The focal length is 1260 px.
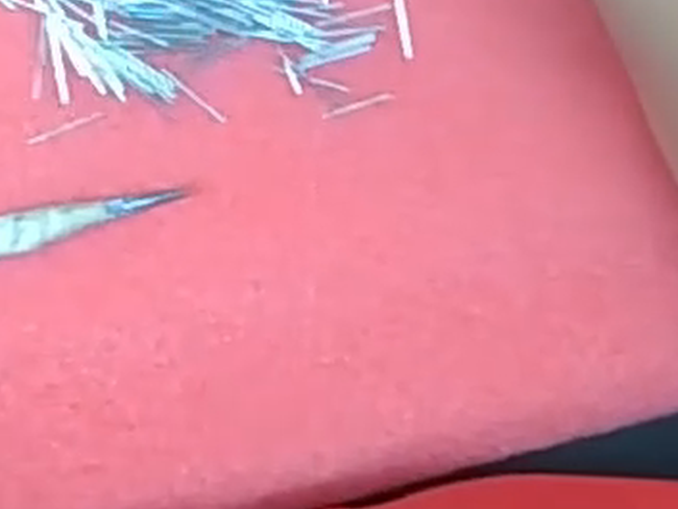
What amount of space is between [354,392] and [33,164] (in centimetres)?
10.9

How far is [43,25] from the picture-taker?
0.329m

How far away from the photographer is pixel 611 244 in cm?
36.1

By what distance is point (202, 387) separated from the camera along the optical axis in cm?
35.0

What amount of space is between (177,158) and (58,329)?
0.185 ft

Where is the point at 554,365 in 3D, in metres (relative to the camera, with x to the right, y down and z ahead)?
(0.061, 0.032, 0.363)

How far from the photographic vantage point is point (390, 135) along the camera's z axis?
0.347m

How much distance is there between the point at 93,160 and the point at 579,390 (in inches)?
5.97

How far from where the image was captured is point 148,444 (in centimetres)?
35.0

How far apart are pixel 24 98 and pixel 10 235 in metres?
0.037

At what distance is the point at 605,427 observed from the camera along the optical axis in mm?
367

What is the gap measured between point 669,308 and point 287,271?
11.2 centimetres

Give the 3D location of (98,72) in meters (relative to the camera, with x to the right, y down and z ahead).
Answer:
(-0.064, -0.049, 0.333)

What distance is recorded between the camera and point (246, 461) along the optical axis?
35.5cm

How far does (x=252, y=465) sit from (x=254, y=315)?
43 mm

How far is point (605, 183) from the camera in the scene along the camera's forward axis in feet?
1.168

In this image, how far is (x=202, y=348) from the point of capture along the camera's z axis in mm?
347

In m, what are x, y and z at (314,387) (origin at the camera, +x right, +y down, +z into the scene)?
(-0.007, 0.037, 0.355)
